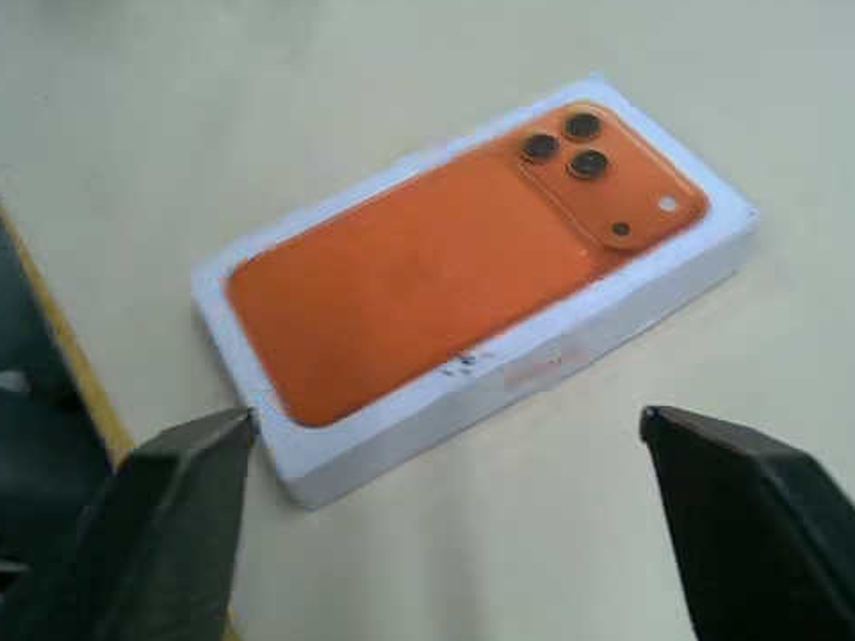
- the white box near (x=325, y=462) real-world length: 0.165 m
